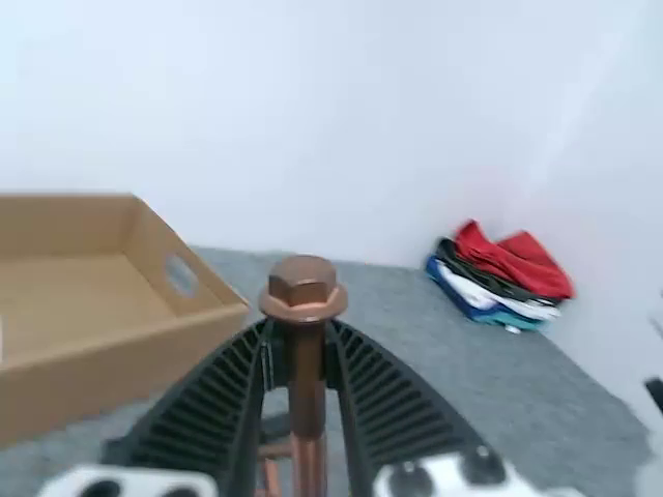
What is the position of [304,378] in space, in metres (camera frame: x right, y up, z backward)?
(-0.007, -0.034, -0.124)

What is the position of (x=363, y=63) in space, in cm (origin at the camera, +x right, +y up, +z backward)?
(3.7, 21.1, -53.5)

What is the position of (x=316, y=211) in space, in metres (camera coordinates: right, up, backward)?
(-0.018, 0.049, -0.617)

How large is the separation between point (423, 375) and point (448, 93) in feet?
1.183

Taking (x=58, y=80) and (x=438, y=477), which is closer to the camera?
(x=438, y=477)

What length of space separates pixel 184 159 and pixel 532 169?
22.20 inches

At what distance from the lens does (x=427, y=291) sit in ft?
2.347

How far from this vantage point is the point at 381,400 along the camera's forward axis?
0.095 metres

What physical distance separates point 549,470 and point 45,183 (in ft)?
1.831

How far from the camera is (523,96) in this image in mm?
680

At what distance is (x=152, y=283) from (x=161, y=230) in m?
0.052

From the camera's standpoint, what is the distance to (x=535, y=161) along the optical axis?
0.767 meters

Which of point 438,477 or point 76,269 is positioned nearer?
point 438,477

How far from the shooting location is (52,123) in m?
0.423

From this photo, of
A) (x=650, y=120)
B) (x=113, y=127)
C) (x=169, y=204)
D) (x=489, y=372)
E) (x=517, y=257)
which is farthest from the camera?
(x=517, y=257)

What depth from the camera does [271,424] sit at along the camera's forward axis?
343 millimetres

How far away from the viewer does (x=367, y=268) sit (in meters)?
0.702

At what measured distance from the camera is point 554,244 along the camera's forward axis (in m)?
0.746

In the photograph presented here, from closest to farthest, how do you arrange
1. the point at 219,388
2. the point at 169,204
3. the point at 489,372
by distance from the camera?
the point at 219,388
the point at 169,204
the point at 489,372

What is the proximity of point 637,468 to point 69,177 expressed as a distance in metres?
0.677

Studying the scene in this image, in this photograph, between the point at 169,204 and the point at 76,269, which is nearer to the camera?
the point at 76,269

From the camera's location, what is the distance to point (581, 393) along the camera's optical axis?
0.625 m

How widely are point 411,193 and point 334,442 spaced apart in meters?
0.404
